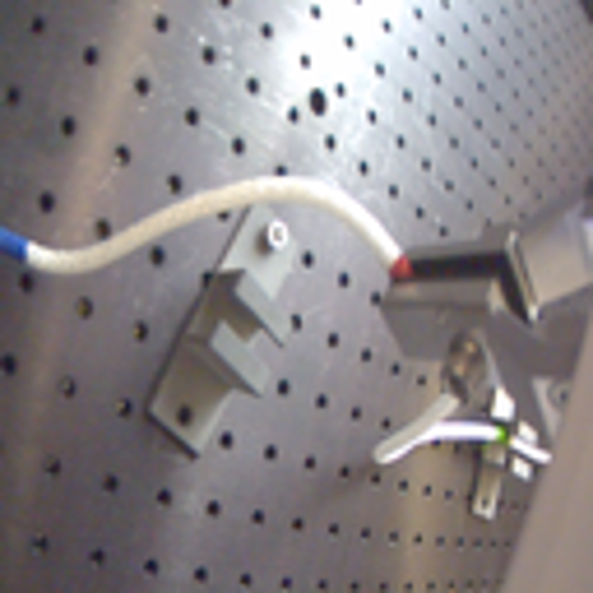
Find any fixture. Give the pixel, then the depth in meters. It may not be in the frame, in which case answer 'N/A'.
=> (229, 340), 0.19m
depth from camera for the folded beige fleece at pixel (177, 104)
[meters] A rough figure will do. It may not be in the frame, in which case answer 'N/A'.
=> N/A
